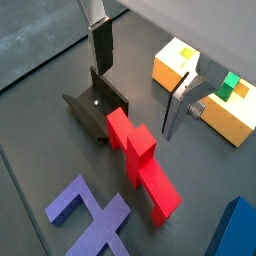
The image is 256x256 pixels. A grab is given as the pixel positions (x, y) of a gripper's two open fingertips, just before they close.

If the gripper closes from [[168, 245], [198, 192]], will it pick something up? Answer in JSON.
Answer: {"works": false, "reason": "slips"}

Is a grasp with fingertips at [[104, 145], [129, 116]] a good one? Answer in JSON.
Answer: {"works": true}

